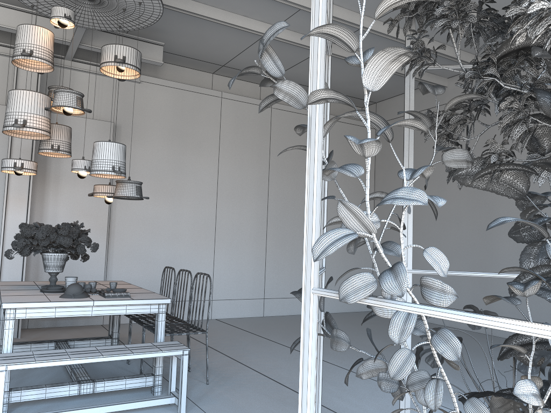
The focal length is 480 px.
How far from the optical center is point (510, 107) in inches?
74.9

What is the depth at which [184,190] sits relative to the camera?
7792mm

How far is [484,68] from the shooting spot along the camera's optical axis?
200cm

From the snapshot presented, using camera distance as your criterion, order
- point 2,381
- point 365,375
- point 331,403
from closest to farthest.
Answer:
point 365,375
point 2,381
point 331,403

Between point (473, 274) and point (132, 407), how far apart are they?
254 centimetres

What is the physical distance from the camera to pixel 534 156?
6.56 ft

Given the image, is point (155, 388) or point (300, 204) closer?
point (155, 388)

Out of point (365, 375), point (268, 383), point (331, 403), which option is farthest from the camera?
point (268, 383)

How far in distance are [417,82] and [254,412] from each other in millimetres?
6956

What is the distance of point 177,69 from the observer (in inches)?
327

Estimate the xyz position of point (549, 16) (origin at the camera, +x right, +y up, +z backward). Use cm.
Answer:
(65, 45, -113)

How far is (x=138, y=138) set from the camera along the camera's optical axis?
7.45 metres

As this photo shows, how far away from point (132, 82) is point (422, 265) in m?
5.88

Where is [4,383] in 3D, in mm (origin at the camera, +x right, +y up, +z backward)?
(-1678, -1096, -2950)

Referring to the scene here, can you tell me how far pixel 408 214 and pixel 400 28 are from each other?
4892 millimetres

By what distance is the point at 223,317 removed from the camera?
8036mm

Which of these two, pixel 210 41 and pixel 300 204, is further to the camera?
pixel 300 204

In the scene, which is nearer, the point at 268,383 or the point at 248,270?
the point at 268,383

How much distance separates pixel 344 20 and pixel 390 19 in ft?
12.9

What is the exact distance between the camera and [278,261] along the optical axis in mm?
8637

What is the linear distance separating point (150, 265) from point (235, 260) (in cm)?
147

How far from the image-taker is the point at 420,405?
12.9 ft

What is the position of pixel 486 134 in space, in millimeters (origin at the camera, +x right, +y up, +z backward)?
(3403, 1169, -7709)
